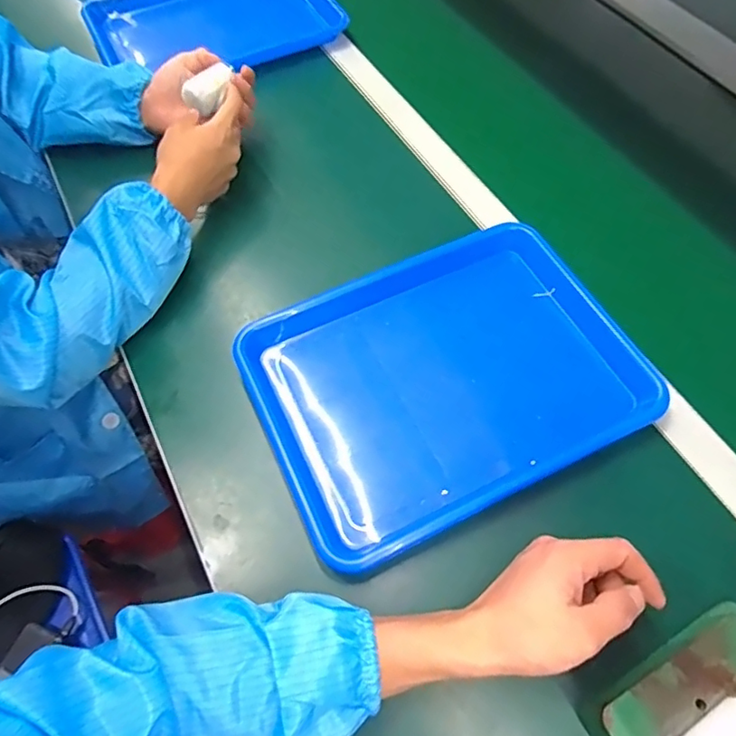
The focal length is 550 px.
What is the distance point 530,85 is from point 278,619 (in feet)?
2.524

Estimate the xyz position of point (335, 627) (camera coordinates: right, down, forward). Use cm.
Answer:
(-2.0, 16.5, 34.9)

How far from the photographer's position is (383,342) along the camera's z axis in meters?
0.539

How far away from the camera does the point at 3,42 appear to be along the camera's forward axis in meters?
0.645

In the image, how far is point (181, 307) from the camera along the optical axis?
0.571m

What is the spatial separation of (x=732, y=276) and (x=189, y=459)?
0.629 m

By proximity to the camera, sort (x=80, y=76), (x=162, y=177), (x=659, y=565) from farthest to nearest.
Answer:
(x=80, y=76) → (x=162, y=177) → (x=659, y=565)

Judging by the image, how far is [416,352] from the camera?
1.766 feet

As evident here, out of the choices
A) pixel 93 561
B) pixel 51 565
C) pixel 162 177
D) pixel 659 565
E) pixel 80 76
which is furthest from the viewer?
pixel 93 561

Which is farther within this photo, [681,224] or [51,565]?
[51,565]

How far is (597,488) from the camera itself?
47.2cm

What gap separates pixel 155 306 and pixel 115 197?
106 millimetres

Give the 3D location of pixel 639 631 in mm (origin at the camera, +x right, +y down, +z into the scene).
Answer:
(206, 200, 417)

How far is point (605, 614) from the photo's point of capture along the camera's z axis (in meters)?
0.352

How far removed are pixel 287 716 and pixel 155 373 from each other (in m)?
0.327

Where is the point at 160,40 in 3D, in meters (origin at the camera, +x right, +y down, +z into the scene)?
(-0.351, -0.555, 0.930)

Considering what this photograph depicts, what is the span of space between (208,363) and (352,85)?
1.480ft

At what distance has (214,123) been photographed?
22.44 inches

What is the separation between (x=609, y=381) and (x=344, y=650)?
0.349 meters

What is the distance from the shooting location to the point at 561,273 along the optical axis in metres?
0.557

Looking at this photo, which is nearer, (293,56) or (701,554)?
(701,554)

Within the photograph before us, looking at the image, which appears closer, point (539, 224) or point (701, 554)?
point (701, 554)

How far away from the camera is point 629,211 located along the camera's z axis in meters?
0.691
